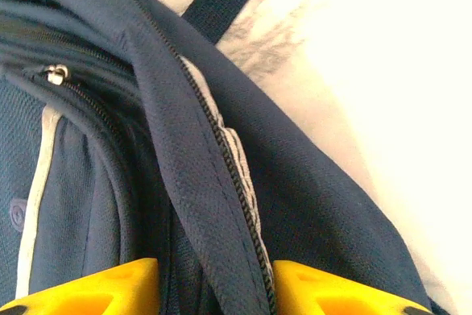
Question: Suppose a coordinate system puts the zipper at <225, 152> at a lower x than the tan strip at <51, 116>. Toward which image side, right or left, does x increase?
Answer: Left.

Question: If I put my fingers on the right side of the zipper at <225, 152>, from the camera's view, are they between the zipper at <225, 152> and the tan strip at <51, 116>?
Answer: No.

